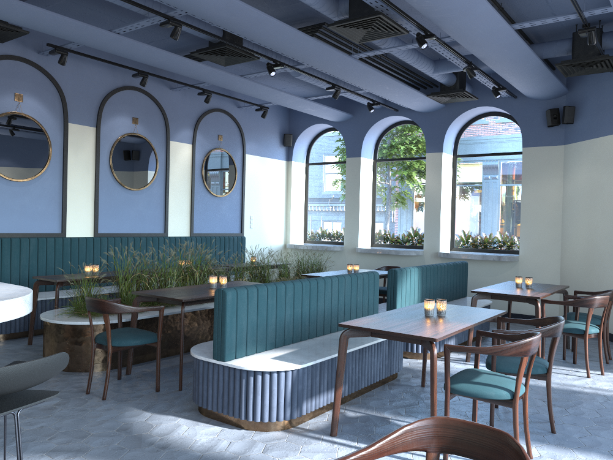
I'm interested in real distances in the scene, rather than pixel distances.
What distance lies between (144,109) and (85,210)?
1.83m

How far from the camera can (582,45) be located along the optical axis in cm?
647

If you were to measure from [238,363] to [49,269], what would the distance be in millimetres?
4394

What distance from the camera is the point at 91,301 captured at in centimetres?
425

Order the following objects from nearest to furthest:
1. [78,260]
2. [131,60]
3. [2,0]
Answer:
1. [2,0]
2. [78,260]
3. [131,60]

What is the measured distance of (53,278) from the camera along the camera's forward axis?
19.2 feet

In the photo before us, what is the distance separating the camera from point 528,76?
7.02 m

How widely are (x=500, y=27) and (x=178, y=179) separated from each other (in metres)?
5.39

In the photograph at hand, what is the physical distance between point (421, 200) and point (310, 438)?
274 inches

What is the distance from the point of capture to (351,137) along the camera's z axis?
33.6 ft

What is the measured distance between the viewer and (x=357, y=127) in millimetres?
10173

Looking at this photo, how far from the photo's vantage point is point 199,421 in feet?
12.6

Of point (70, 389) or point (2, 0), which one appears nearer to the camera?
point (70, 389)

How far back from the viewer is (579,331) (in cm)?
531

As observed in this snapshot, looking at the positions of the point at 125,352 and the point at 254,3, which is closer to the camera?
the point at 125,352

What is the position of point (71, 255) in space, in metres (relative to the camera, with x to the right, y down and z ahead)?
(-3.14, 0.34, 7.26)

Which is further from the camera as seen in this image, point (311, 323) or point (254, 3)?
point (254, 3)

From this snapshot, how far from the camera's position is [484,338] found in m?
6.99

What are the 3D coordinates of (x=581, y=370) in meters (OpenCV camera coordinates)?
(2.79, 1.42, 5.53)

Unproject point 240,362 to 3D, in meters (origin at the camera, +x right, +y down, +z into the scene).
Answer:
(-0.45, 0.91, 3.72)

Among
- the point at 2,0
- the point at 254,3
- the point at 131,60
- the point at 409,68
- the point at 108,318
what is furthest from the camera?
the point at 409,68

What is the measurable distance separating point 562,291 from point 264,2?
4.84 meters

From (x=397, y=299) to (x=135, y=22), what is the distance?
405 cm
